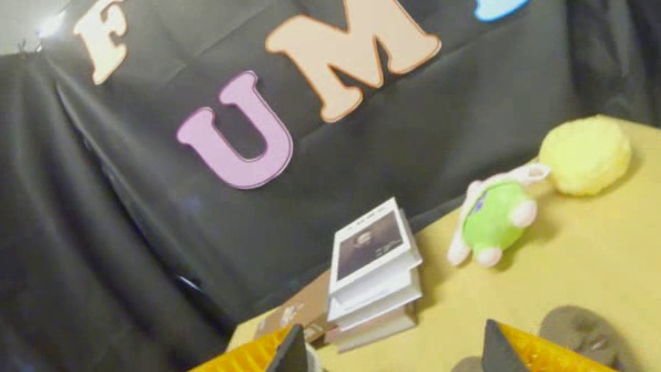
> Is the surface at (x=214, y=248) nearer to the camera than the surface at (x=225, y=51), or the other way round?
A) the surface at (x=225, y=51) B) the surface at (x=214, y=248)
A
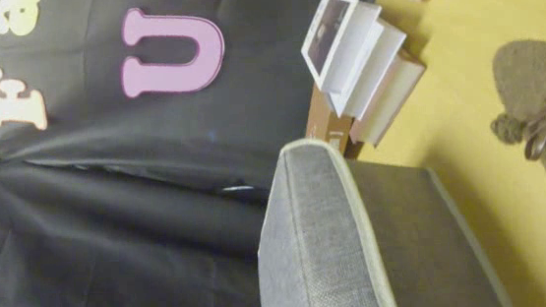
> Is the surface at (x=311, y=13) nearer to the camera than the surface at (x=166, y=223), or the other way round?
A) the surface at (x=166, y=223) B) the surface at (x=311, y=13)
B
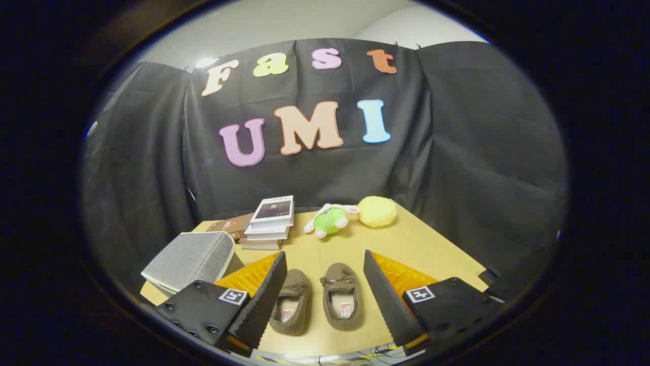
> Is the surface at (x=223, y=174) nearer to the camera than the surface at (x=355, y=78), or the other way round?
A) the surface at (x=355, y=78) B) the surface at (x=223, y=174)
A
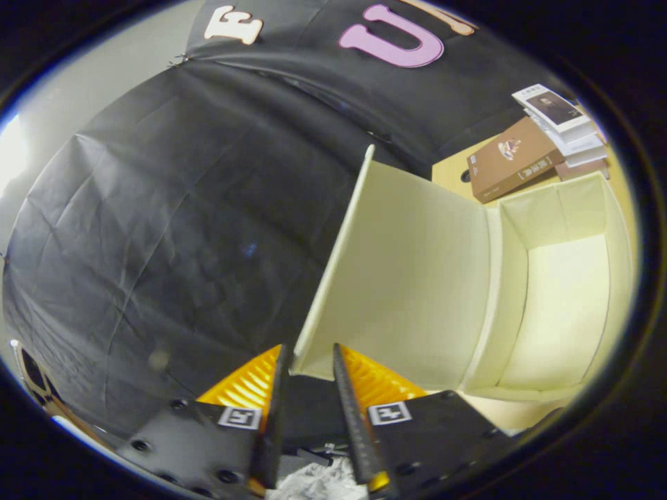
> Is the surface at (x=435, y=110) nearer to the camera than the surface at (x=165, y=269), or the other way round?
A) the surface at (x=165, y=269) B) the surface at (x=435, y=110)
A
